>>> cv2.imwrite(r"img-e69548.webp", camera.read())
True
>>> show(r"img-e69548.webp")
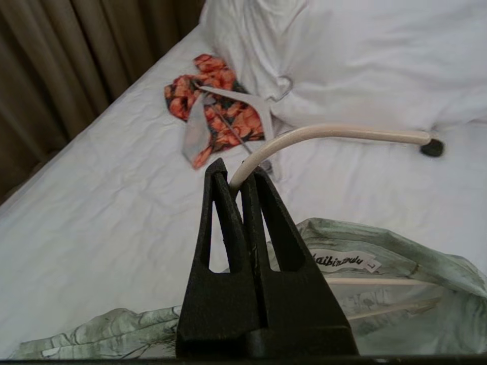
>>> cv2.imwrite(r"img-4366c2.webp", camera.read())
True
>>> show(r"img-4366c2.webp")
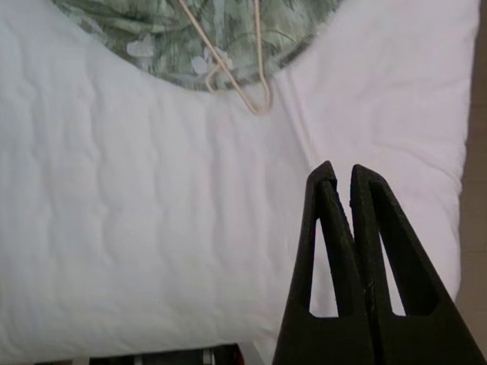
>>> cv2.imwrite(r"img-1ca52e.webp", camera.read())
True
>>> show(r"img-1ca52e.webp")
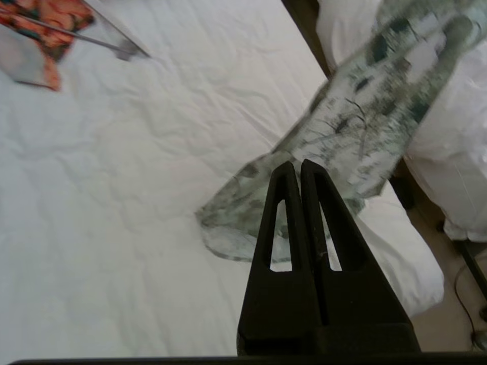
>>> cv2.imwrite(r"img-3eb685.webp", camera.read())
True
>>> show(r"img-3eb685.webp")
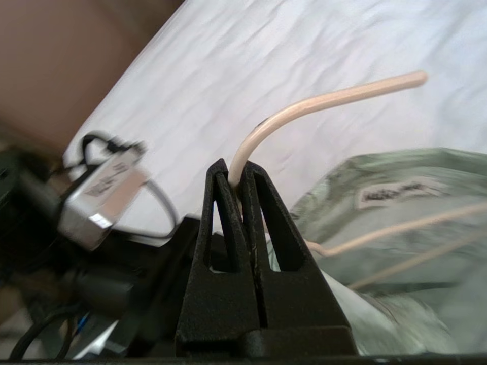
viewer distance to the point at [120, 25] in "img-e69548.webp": 67.5 inches.
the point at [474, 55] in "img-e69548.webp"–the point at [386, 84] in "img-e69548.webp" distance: 8.4 inches.
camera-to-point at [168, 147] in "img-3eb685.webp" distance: 26.0 inches.
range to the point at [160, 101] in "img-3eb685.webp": 28.2 inches.
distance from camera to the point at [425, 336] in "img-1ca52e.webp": 52.5 inches.
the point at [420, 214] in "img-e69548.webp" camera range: 33.9 inches.
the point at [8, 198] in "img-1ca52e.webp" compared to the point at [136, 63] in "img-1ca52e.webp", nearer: The point at [8, 198] in "img-1ca52e.webp".
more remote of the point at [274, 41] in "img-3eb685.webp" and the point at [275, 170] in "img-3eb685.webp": The point at [274, 41] in "img-3eb685.webp".
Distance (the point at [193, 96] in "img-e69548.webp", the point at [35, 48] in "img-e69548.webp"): 34.6 inches.
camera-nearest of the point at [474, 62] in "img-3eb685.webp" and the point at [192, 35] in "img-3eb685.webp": The point at [474, 62] in "img-3eb685.webp".
